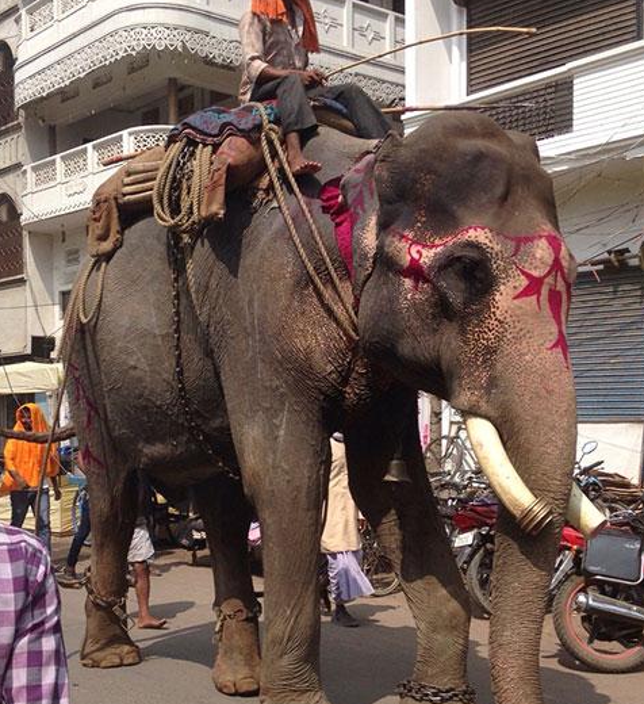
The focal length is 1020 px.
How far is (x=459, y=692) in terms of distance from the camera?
416 cm

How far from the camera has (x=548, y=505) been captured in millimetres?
3159

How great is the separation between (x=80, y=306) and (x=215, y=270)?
133 cm

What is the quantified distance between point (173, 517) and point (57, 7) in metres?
11.7

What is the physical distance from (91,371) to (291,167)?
1.95 m

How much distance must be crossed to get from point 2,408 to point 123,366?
60.1 ft

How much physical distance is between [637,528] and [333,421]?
11.1ft

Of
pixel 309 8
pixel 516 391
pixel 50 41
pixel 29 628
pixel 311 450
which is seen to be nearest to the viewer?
pixel 29 628

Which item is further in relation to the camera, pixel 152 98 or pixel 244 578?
pixel 152 98

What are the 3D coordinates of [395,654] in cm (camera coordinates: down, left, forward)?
(183, -45, 616)

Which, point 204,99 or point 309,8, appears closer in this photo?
point 309,8

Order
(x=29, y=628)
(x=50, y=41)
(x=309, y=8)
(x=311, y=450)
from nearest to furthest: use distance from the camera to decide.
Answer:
(x=29, y=628)
(x=311, y=450)
(x=309, y=8)
(x=50, y=41)

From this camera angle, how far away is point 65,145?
20.8 m

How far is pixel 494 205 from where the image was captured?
3.47 meters

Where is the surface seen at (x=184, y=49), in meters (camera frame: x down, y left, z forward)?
(-4.99, 2.27, 16.72)

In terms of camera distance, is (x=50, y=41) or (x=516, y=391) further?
(x=50, y=41)

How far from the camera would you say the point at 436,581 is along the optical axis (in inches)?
169

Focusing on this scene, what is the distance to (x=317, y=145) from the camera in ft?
14.5

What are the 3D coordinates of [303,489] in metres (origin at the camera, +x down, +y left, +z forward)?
(0.54, 0.07, 4.02)

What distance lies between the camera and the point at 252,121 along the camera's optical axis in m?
4.41

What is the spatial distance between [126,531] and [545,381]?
10.3 feet

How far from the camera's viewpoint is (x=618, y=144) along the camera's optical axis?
35.8 feet

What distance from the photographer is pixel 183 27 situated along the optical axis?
54.5ft
